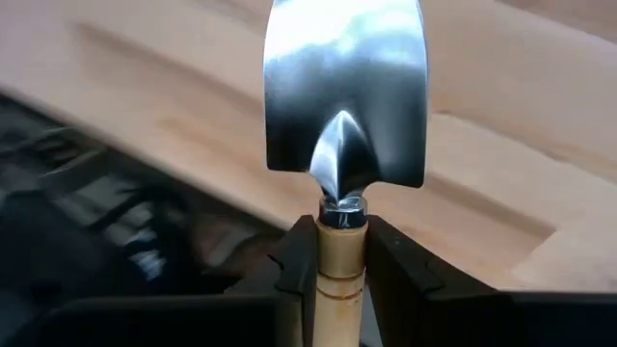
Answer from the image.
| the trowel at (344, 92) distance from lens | 3.3in |
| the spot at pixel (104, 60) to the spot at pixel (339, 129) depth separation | 6.0in |
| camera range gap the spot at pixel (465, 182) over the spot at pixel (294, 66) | 4.0in |
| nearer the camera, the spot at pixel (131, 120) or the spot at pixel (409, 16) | The spot at pixel (409, 16) |
